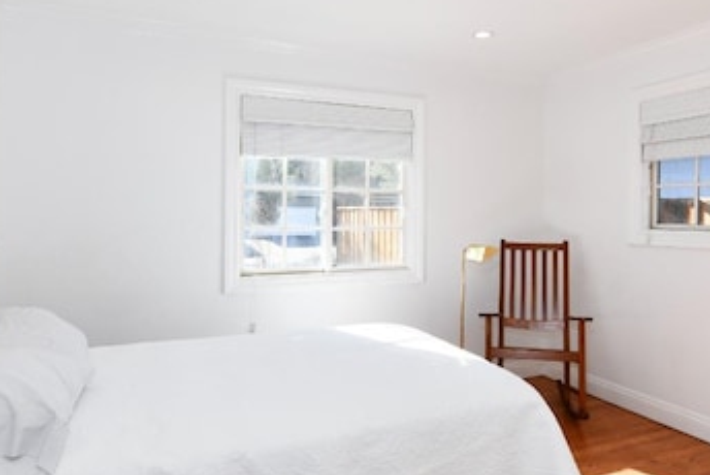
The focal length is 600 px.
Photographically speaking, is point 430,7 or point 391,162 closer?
point 430,7

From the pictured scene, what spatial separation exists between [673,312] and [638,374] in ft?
1.73

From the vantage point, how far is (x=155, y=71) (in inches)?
147

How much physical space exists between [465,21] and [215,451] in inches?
105

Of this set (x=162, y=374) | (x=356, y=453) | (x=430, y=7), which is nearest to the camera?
(x=356, y=453)

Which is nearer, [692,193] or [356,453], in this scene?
[356,453]

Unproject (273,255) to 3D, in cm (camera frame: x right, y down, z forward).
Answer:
(-53, 12, 413)

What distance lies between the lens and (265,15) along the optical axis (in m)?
3.44

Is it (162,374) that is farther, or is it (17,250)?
(17,250)

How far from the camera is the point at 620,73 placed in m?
3.95

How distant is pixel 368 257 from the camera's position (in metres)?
4.38

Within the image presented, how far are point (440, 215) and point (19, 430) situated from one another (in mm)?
3232

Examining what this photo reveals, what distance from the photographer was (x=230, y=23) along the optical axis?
11.8 feet

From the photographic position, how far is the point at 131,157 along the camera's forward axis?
3.68m

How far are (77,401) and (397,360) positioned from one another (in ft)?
4.05

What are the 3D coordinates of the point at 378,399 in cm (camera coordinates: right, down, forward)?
(9, 59, 214)

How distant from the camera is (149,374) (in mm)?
2530

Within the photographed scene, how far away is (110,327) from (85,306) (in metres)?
0.18

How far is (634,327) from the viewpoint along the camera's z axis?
384 centimetres

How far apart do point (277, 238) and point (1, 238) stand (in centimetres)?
154

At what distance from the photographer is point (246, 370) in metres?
2.57

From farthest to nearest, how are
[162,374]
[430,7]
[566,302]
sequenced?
[566,302] → [430,7] → [162,374]

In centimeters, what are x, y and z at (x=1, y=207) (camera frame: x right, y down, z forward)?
(-190, -16, 347)
